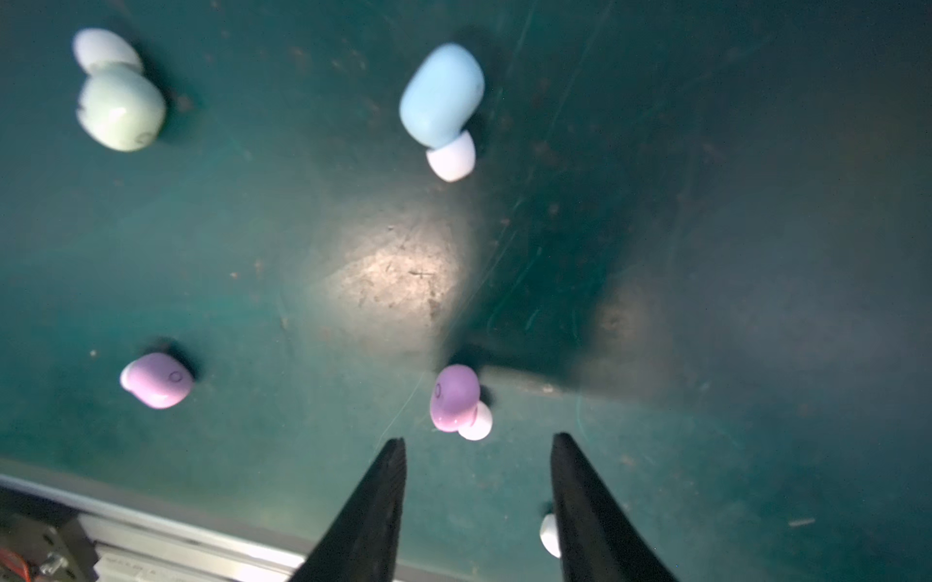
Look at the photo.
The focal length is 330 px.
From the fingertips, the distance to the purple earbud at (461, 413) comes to 15 mm.
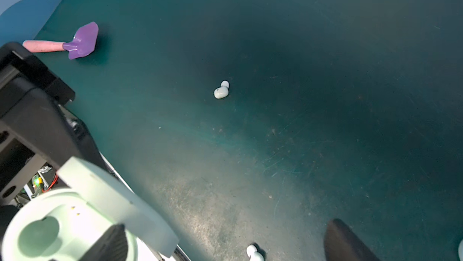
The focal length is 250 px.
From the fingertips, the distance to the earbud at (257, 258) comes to 246 mm.
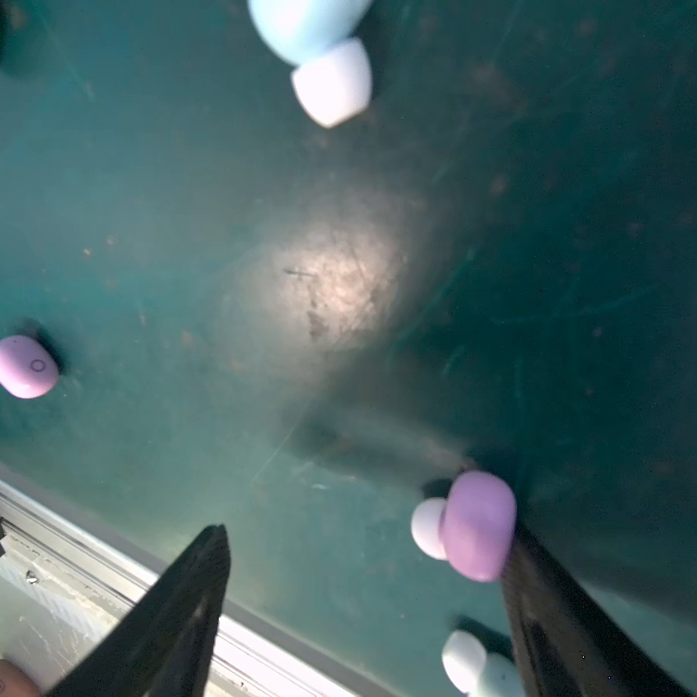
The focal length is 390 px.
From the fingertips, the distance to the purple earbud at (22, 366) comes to 129 mm.
